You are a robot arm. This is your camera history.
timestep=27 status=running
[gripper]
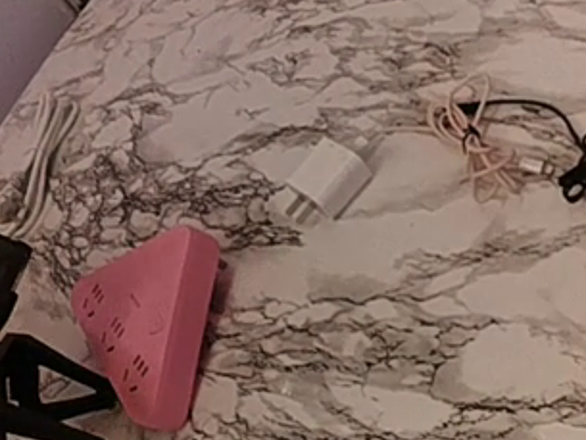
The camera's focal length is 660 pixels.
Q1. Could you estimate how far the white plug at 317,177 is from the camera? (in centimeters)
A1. about 44.0 cm

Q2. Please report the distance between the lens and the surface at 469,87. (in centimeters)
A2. about 45.4 cm

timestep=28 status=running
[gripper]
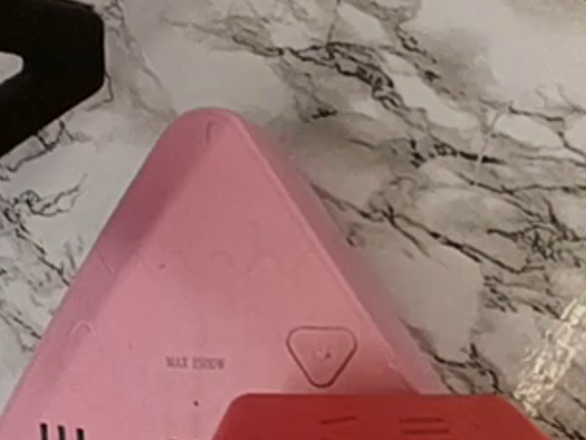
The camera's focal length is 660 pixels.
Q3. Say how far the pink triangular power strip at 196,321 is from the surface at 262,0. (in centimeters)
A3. about 12.9 cm

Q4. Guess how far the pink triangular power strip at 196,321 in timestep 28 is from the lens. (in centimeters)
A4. about 15.8 cm

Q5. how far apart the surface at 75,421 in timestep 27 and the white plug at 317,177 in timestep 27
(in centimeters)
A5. about 25.6 cm

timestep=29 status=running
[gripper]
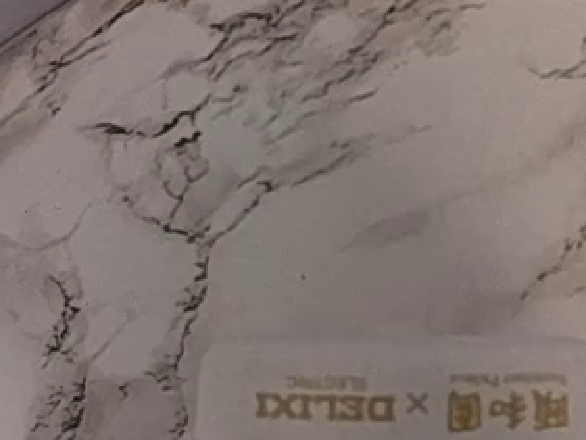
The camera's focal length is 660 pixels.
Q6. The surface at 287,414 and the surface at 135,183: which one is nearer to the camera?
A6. the surface at 287,414

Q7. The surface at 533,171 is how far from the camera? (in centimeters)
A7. about 14.5 cm

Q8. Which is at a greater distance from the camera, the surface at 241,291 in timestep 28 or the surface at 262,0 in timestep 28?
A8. the surface at 262,0 in timestep 28

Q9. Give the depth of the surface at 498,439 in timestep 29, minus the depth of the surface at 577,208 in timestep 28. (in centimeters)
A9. -10.6 cm

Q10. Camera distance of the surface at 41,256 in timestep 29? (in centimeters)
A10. about 16.0 cm

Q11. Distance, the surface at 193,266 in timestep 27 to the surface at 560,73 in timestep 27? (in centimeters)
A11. about 27.9 cm

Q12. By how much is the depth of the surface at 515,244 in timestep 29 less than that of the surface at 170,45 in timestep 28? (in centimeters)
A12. 10.0 cm

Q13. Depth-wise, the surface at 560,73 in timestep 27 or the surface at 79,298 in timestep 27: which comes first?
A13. the surface at 560,73 in timestep 27

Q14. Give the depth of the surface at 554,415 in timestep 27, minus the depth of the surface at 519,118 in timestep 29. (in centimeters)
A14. 15.8 cm

